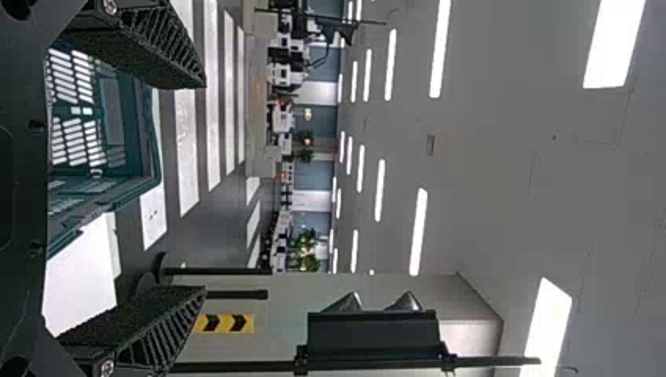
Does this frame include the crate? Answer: Yes.
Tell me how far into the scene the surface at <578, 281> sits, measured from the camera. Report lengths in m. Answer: 1.93m.
